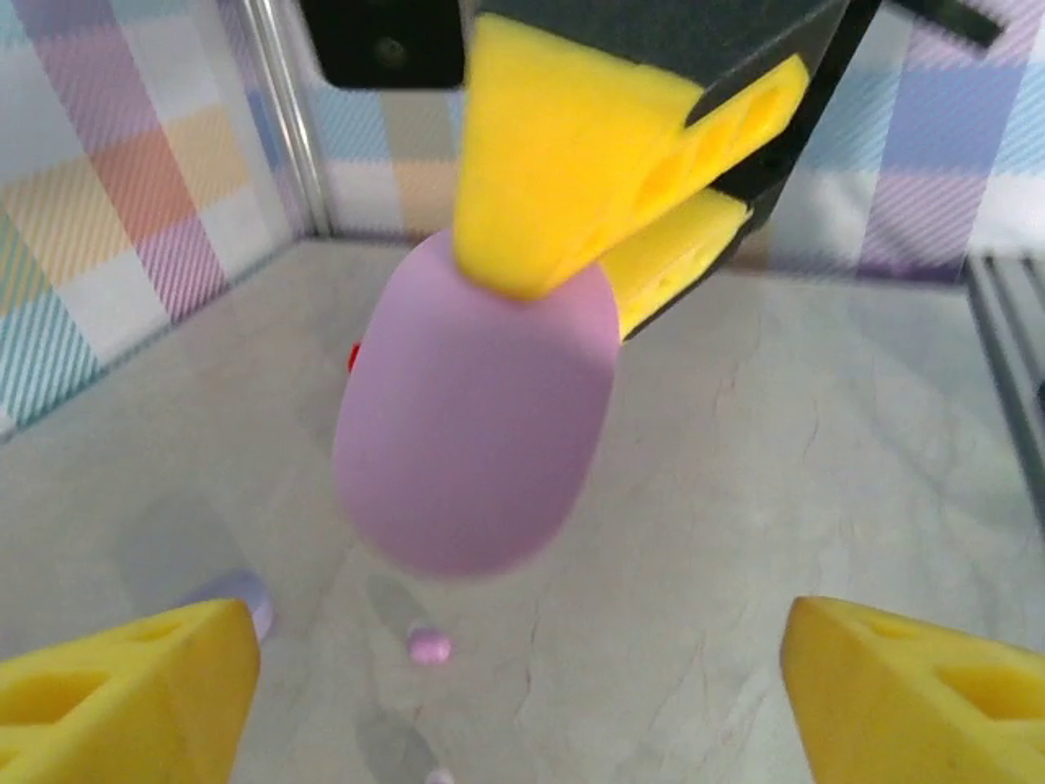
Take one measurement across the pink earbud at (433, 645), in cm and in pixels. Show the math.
Physical size: about 2.2 cm
Edges: (407, 645), (451, 645)
Size in the image = 451 - 407 = 44 px
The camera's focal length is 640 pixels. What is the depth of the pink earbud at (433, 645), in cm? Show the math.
Distance = focal length * physical size / size in the image = 640 * 2.2 / 44 = 32.0 cm
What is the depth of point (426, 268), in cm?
10.2
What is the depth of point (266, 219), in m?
0.780
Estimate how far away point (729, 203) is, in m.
0.134
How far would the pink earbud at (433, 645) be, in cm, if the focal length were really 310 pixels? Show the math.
Distance = focal length * physical size / size in the image = 310 * 2.2 / 44 = 15.5 cm
